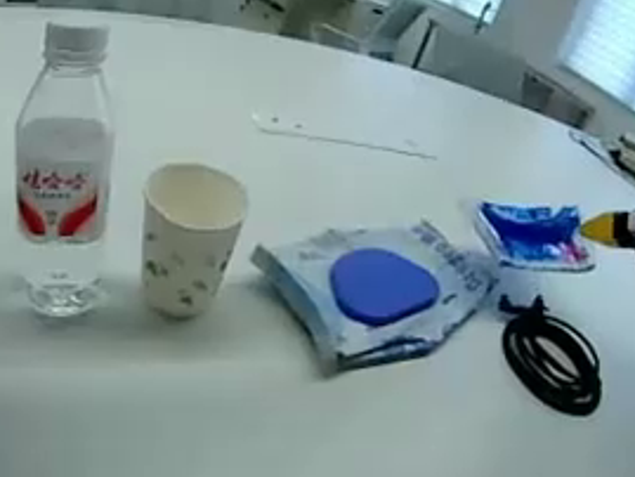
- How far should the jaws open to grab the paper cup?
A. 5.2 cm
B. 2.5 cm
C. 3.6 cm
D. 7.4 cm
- A.
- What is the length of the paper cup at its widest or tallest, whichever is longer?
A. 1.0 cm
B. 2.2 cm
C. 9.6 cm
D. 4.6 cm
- C.
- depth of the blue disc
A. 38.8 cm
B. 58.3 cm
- A.
